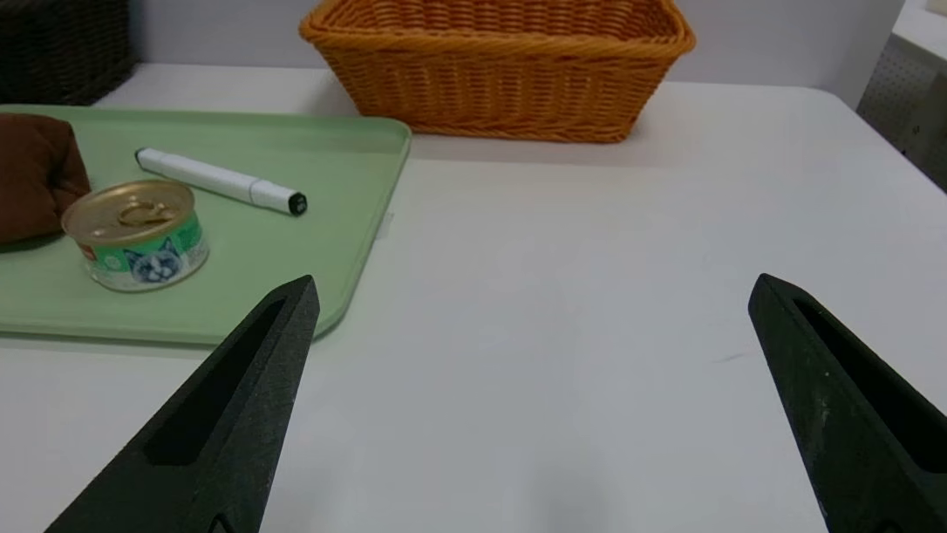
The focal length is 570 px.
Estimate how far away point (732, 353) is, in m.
0.29
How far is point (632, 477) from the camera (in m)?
0.23
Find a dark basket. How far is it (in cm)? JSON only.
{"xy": [11, 51], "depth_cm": 44.1}
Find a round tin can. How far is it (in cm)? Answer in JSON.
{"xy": [132, 225], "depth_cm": 30.4}
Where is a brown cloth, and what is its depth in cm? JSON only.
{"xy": [3, 175], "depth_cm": 32.3}
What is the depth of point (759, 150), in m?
0.47
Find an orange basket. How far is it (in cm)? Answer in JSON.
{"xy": [492, 68], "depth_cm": 41.1}
